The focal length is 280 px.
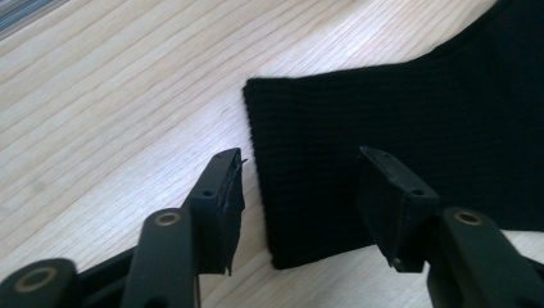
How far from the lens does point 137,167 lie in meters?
0.123

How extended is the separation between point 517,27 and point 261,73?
0.128 metres

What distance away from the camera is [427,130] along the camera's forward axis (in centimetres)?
12.8

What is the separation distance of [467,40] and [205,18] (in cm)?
12.7

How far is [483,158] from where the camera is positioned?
0.127 metres

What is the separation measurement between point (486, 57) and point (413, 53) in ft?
0.116

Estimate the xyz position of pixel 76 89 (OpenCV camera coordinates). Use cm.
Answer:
(-9.0, -3.0, 12.6)

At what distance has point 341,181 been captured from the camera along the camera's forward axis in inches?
4.18

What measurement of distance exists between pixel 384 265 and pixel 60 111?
0.159 meters

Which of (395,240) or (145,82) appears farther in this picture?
(145,82)

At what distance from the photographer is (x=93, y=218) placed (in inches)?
4.71

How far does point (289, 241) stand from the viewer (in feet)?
0.389

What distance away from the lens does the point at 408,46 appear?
13.4cm

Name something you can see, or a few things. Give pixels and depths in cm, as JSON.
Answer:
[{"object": "ribbed cuff", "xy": [385, 128], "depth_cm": 12.3}]

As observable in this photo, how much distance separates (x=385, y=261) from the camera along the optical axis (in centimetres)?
12.1

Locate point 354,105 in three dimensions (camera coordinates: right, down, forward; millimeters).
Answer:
(38, -22, 128)

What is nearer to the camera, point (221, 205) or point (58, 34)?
point (221, 205)

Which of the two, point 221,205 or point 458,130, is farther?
point 458,130
